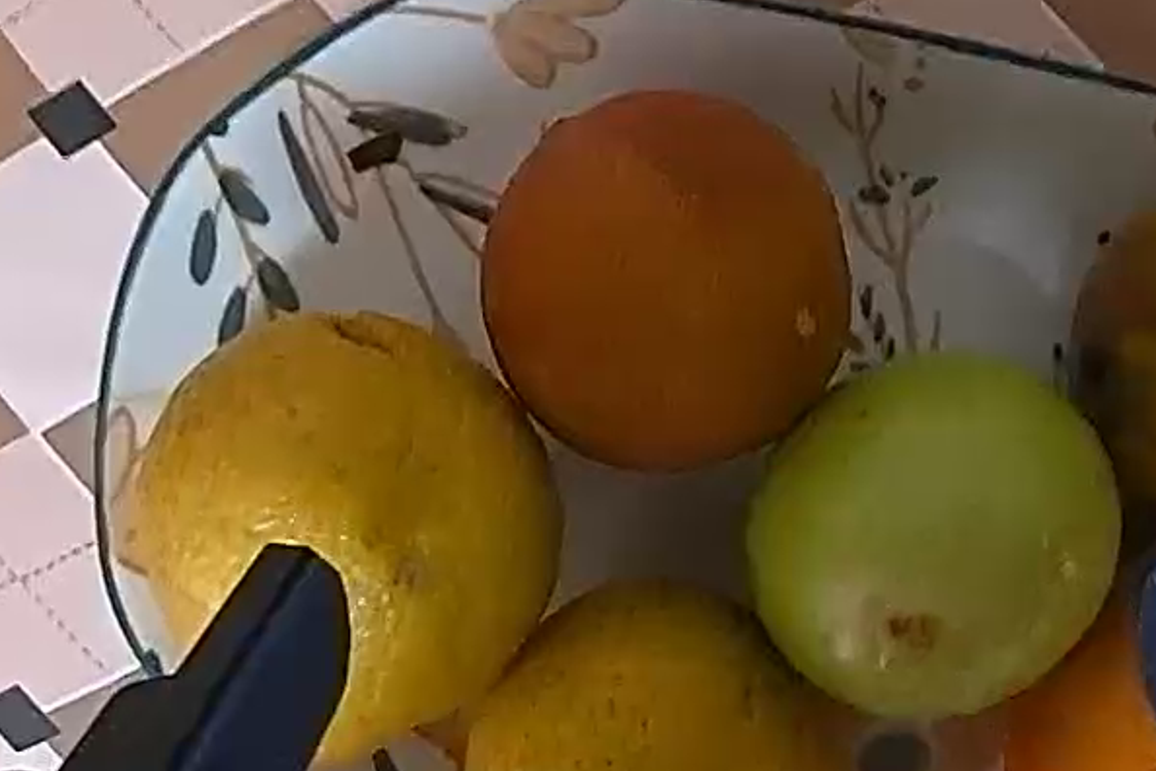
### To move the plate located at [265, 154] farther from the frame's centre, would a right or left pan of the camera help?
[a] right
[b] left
[a] right

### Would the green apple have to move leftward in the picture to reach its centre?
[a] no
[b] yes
[b] yes

